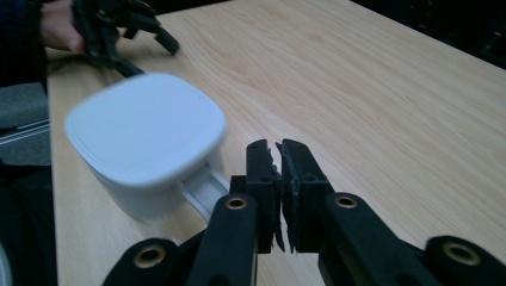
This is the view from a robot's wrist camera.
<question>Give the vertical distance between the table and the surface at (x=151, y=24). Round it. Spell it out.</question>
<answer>five centimetres</answer>
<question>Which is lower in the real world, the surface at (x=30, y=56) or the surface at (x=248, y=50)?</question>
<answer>the surface at (x=248, y=50)</answer>
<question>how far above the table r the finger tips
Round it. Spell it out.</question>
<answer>twelve centimetres</answer>
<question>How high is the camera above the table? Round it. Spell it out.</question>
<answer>twenty-one centimetres</answer>
